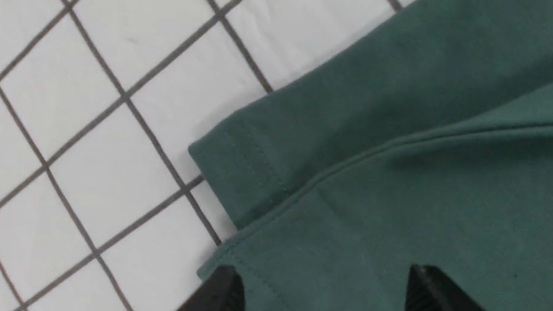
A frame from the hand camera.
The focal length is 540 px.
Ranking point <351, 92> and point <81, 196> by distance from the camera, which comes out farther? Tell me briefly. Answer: Point <81, 196> is deeper.
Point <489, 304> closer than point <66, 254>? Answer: yes
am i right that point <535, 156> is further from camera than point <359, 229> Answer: no
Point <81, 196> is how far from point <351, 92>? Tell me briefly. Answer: Best guess: 4.5 inches.
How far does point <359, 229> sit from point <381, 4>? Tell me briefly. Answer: roughly 2.6 inches
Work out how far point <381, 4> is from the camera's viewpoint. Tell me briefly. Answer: I'd say 6.2 inches.
